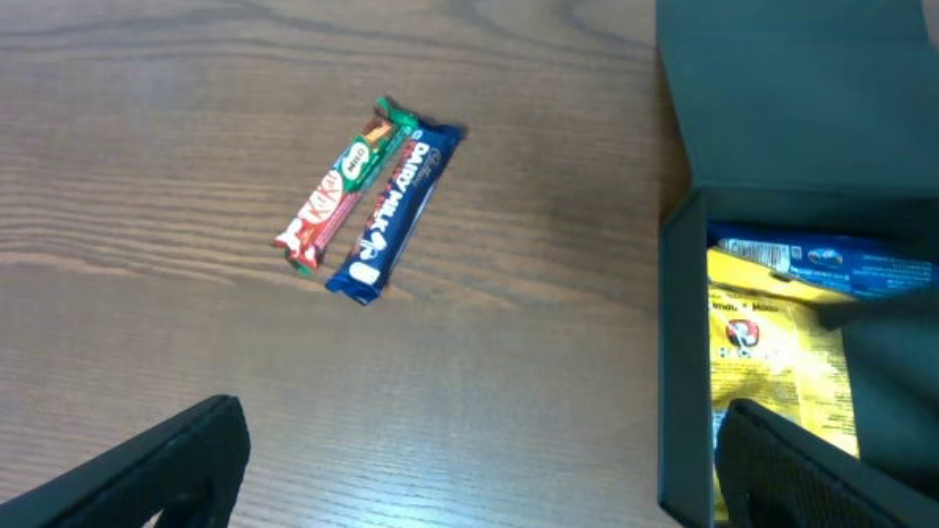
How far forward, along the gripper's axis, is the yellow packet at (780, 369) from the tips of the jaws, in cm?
Around 15.5 cm

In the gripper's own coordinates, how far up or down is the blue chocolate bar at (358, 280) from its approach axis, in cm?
10.5 cm down

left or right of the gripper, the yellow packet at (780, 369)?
Right

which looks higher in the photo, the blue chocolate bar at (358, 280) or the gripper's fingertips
The blue chocolate bar at (358, 280)

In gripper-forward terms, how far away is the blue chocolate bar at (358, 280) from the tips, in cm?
Around 23.3 cm

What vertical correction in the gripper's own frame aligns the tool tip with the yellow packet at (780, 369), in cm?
11.6 cm down

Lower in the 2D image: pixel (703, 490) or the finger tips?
Pixel (703, 490)

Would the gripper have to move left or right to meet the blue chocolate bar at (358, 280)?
Left

